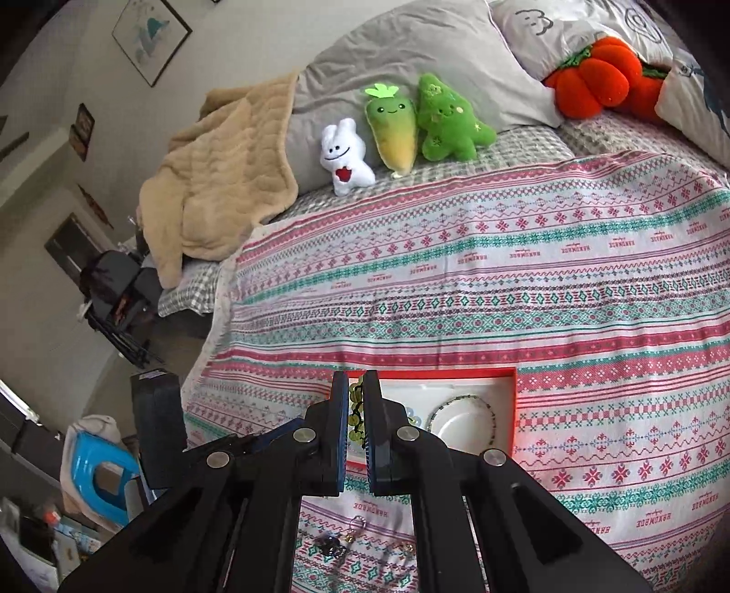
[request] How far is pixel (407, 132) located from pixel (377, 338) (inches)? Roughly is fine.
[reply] approximately 18 in
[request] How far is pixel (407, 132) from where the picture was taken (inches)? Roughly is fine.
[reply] approximately 21 in
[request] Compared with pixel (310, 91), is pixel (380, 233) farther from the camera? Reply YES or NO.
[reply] NO
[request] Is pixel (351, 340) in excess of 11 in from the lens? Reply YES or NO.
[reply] YES
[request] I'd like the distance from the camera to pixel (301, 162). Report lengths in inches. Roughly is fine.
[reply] approximately 28 in
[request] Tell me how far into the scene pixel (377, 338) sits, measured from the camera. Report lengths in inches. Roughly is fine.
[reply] approximately 14 in
